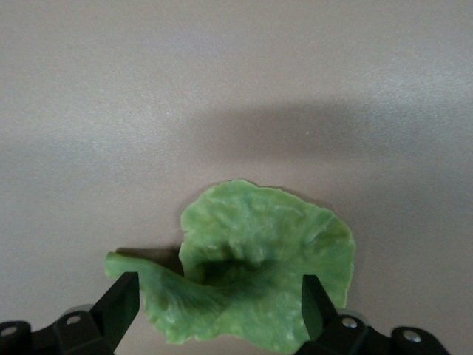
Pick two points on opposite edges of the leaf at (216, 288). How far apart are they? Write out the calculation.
Actual size ≈ 11.2 cm
Opposite edges: (165, 335), (310, 204)
Apparent size = √((310 - 165)² + (335 - 204)²) = 195 px
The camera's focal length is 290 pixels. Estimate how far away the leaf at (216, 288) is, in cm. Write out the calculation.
Distance from the camera = focal length × actual size / apparent size = 290 × 11.2 / 195 = 16.7 cm
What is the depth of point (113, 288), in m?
0.133
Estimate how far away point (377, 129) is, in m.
0.164
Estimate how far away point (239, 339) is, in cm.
18.7
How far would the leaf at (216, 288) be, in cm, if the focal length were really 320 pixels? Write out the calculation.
Distance from the camera = focal length × actual size / apparent size = 320 × 11.2 / 195 = 18.4 cm
